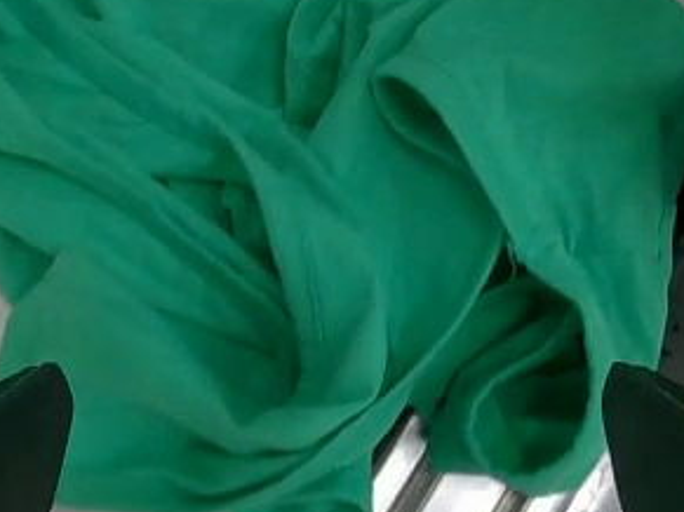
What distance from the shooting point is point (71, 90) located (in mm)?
275

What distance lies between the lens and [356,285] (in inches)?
9.83

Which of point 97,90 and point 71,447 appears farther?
point 97,90

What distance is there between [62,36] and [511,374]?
6.47 inches

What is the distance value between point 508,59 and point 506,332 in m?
0.077

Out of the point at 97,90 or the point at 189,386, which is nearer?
the point at 189,386

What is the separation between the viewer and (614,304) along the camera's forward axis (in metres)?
0.256

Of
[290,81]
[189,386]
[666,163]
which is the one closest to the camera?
[189,386]

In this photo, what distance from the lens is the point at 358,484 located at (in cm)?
25.4

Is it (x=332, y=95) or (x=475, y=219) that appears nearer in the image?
(x=475, y=219)

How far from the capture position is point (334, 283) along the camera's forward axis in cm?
25.0

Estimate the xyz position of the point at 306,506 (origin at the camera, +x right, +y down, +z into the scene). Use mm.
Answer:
(-10, 72, 264)

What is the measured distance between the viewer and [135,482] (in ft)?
0.800

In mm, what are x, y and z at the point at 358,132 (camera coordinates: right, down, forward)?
(5, -34, 258)

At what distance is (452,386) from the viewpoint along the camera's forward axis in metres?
0.270

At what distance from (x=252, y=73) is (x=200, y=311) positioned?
7.4 cm

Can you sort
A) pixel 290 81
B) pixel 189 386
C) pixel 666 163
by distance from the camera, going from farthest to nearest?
pixel 290 81, pixel 666 163, pixel 189 386

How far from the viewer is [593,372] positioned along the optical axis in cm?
23.5

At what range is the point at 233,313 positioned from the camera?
27.2 centimetres

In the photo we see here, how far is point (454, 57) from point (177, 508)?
140 mm

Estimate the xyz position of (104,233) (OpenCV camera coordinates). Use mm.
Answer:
(-67, -6, 262)

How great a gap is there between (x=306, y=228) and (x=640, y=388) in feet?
0.421
